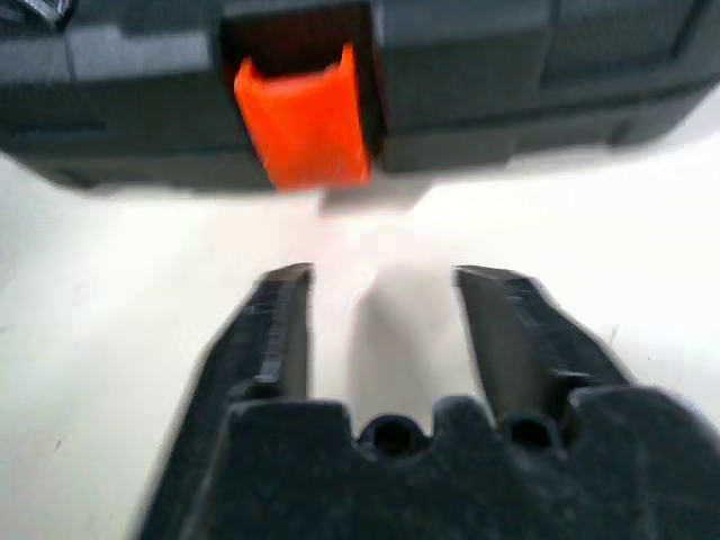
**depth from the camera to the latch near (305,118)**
The depth is 9.7 cm.

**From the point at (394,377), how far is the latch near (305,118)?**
Straight line: 6.6 cm.

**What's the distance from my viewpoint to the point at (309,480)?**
Approximately 5.0 cm.

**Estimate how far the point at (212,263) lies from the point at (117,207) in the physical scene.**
Best guess: 4.4 cm.

